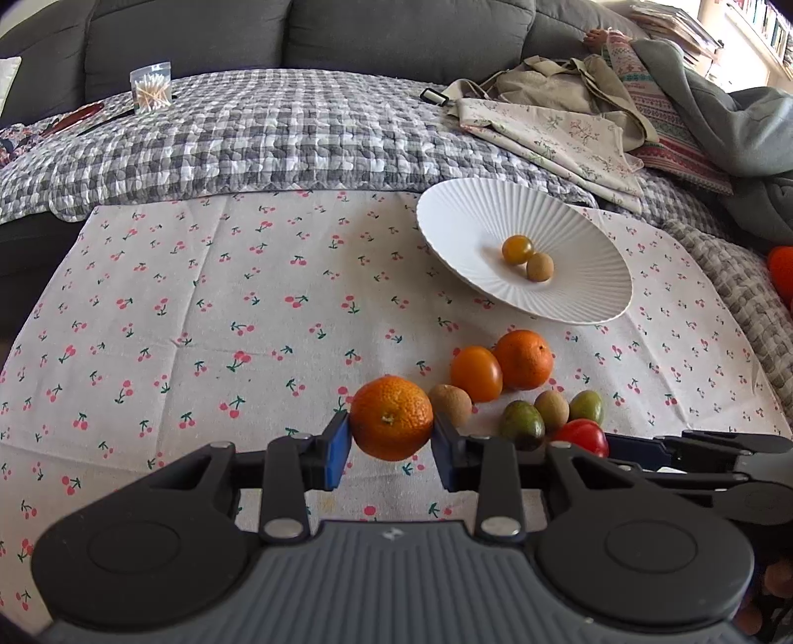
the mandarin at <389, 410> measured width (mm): 33
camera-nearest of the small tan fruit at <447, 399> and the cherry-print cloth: small tan fruit
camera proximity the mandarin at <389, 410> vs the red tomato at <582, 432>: mandarin
